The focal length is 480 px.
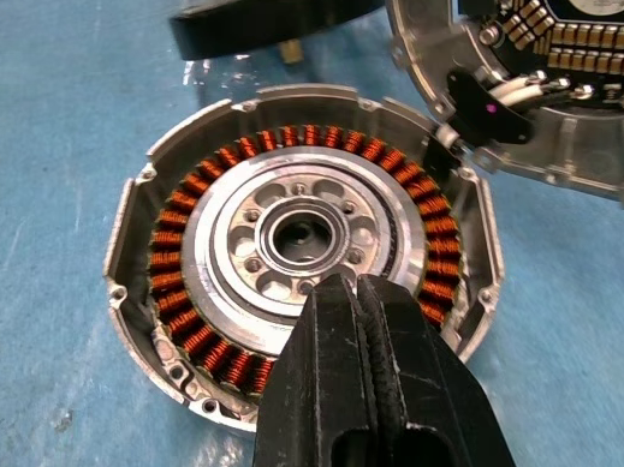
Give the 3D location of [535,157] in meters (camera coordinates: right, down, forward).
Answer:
(0.053, -0.018, 0.115)

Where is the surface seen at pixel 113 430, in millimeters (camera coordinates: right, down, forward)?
(-52, 52, 121)

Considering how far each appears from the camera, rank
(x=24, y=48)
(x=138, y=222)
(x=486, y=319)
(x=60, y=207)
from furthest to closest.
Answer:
(x=24, y=48) → (x=60, y=207) → (x=138, y=222) → (x=486, y=319)

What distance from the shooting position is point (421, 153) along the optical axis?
133 millimetres

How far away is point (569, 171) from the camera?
0.11 m

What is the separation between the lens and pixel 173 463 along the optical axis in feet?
0.38

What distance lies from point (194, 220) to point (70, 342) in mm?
54

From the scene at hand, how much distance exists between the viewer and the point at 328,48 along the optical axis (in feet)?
0.65

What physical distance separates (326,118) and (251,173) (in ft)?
0.09

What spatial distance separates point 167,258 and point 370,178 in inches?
2.23

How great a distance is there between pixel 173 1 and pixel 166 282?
168mm

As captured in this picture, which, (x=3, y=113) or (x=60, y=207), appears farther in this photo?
(x=3, y=113)

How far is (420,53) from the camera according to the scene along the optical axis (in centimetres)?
11.9

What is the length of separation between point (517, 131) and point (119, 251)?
9.8 centimetres

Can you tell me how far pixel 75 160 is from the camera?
0.17 m

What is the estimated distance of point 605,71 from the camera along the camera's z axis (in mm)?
100

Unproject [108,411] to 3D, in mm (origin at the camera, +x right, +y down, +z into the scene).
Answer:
(-54, 48, 124)

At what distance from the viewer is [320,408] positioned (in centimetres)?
6.0

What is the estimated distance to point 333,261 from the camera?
0.383 feet

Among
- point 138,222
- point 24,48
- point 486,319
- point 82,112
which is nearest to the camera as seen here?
point 486,319

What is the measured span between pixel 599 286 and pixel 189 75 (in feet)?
0.55

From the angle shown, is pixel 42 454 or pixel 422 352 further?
pixel 42 454
